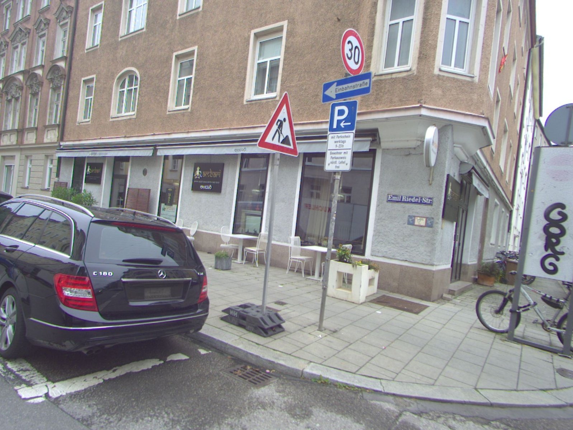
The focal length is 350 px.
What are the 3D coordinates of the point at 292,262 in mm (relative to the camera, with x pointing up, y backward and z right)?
(-1161, -8941, 141)

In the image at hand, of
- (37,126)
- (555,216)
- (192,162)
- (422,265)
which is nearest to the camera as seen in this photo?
(555,216)

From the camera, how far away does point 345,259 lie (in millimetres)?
6979

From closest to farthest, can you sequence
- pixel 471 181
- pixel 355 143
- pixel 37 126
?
pixel 355 143 < pixel 471 181 < pixel 37 126

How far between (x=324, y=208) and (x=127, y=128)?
952cm

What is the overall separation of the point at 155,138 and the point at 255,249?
649 cm

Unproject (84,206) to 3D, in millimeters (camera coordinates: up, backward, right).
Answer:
(301, -12898, -7474)

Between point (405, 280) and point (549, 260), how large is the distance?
2.91m

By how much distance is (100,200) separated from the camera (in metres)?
15.4

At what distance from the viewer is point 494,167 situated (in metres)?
14.1

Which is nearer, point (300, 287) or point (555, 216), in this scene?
point (555, 216)

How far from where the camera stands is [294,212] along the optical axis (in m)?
9.62

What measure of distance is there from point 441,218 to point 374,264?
1.69m

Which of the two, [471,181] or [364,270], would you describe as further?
[471,181]

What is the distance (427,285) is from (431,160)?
2.53m

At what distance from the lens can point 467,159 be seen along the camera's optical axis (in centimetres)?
888

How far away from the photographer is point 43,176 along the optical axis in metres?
18.9

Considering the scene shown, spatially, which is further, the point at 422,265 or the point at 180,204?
the point at 180,204

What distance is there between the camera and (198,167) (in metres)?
11.8

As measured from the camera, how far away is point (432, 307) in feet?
23.1

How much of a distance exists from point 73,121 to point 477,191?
1794cm

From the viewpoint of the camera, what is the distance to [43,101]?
770 inches

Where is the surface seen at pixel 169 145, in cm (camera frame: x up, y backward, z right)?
(240, -1263, -421)
